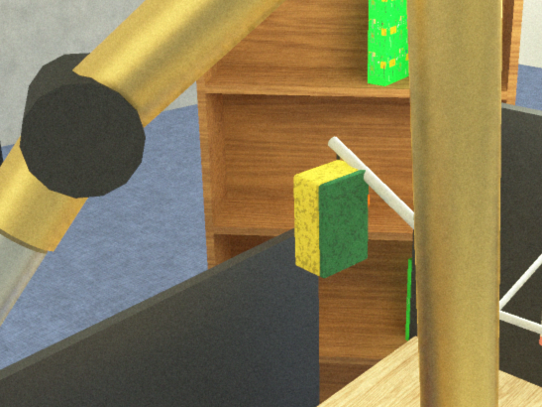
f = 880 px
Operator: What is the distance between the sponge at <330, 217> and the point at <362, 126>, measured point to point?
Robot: ~1045 mm
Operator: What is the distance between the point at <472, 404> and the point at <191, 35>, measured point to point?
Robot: ~274 mm
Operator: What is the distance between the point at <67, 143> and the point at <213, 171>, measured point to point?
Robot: ~1300 mm
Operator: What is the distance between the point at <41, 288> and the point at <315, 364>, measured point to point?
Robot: ~1505 mm
